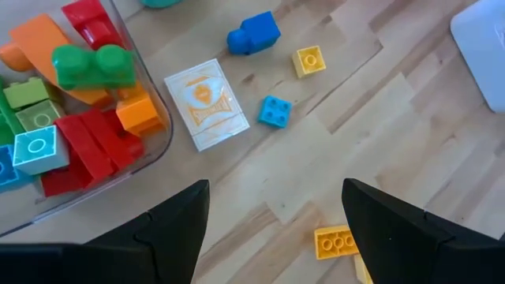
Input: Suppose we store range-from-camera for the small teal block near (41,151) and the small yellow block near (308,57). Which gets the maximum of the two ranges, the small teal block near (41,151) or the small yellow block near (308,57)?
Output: The small yellow block.
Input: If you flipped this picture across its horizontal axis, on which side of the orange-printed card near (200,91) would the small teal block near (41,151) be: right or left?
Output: Left.
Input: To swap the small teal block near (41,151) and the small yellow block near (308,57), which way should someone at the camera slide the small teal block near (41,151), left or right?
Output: Right.
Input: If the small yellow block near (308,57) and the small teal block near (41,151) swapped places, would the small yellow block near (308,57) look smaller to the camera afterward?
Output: No.
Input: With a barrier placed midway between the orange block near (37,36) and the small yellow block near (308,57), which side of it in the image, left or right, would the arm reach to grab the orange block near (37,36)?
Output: Left.
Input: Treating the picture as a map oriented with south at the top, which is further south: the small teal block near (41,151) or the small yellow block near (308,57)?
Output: The small yellow block.
